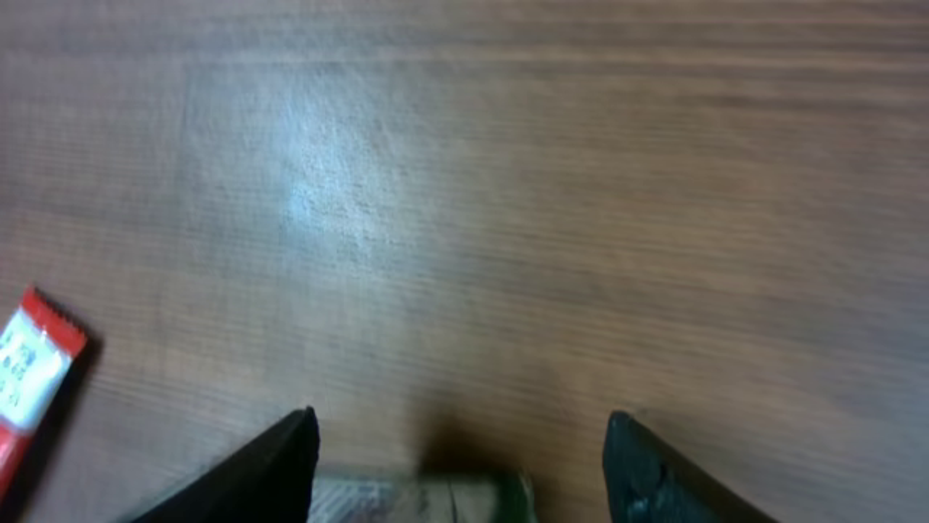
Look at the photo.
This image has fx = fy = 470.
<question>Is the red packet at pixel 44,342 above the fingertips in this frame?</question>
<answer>Yes.</answer>
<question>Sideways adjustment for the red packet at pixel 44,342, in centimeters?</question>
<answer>That's 12.7 cm to the left.</answer>
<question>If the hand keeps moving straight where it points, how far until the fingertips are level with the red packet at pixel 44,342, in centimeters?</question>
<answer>4.6 cm along the approach axis.</answer>
